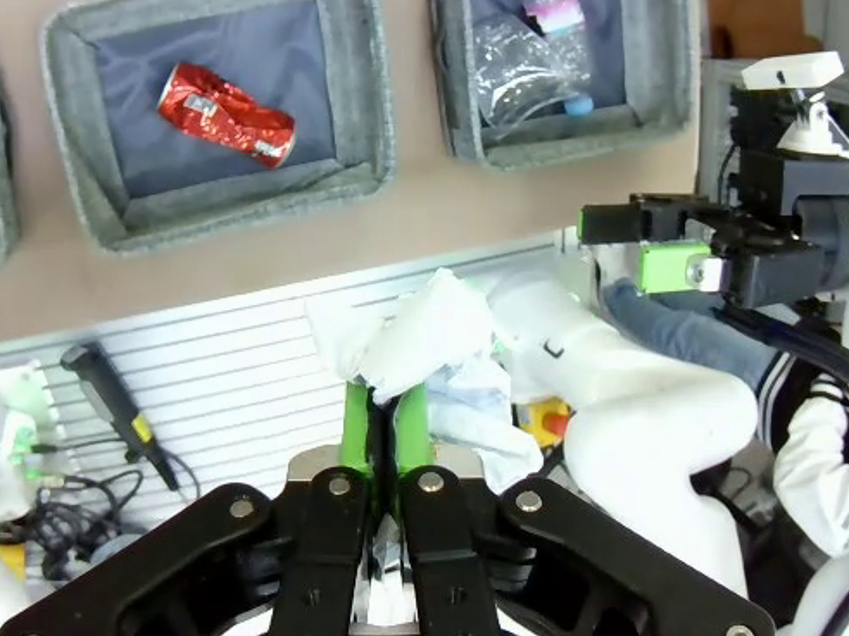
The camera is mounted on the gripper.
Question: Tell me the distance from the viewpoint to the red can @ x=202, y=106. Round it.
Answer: Approximately 53 centimeters.

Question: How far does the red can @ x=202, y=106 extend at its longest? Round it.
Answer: Approximately 12 centimeters.

